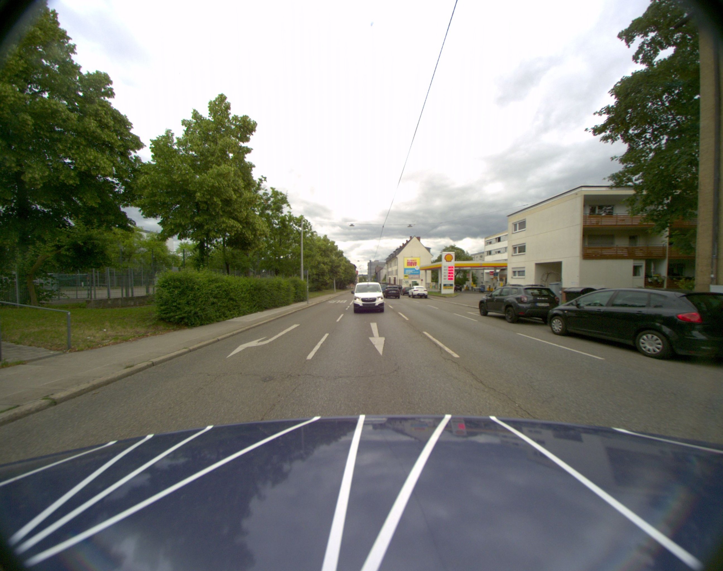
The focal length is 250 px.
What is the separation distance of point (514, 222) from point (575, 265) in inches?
407

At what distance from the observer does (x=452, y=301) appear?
27.0m

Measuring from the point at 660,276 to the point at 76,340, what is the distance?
3633 centimetres

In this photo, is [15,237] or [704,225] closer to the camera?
[704,225]

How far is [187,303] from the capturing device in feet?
29.5

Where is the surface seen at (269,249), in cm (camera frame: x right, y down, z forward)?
(-1102, -460, 3003)

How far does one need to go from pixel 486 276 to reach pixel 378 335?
64.6 metres

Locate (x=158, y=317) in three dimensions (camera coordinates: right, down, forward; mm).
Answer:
(-7054, 999, 8751)

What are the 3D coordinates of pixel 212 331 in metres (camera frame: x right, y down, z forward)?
(-5.43, 1.57, 9.18)

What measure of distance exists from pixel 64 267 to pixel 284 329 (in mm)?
13291

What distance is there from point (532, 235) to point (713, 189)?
21416mm

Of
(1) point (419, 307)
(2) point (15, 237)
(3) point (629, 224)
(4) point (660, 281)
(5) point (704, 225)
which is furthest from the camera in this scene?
(3) point (629, 224)

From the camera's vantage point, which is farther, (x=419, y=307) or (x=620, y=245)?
(x=620, y=245)

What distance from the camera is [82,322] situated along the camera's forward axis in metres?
8.19

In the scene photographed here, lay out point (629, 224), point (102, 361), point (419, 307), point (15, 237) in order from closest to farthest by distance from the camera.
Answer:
1. point (102, 361)
2. point (15, 237)
3. point (419, 307)
4. point (629, 224)

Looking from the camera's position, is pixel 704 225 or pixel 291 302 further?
pixel 291 302

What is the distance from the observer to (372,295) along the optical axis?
51.7 ft

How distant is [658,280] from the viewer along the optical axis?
21.6 m

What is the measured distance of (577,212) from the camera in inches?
856

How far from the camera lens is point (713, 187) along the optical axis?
7543 mm

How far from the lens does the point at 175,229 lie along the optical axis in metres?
13.3

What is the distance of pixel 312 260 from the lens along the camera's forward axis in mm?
41256

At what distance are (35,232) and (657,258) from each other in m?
42.0
